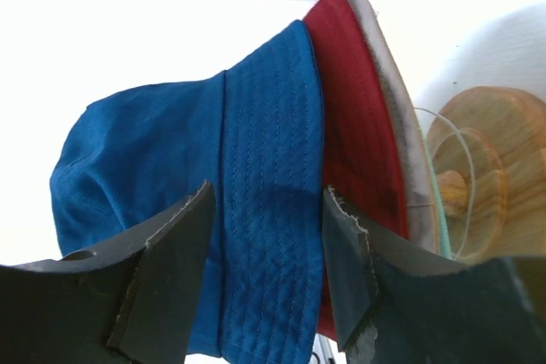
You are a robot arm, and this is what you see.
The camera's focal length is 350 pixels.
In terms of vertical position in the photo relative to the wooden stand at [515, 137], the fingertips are further down.
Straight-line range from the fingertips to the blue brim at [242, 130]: 37 mm.
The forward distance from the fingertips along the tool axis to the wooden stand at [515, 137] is 58 mm.
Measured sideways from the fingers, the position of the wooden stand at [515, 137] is 146 mm right.
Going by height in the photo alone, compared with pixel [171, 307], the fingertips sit higher.
